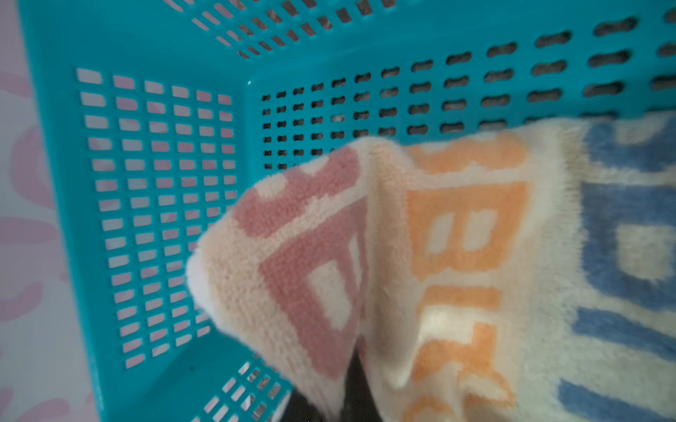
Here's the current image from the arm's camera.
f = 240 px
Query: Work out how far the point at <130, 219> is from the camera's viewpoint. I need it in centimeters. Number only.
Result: 14.2
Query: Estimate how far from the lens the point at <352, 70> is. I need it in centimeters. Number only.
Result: 12.7
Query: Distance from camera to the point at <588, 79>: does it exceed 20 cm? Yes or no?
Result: no
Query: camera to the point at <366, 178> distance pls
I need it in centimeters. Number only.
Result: 7.7
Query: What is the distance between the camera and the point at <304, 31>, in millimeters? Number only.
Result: 121
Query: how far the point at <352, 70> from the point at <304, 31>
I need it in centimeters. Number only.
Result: 3.0
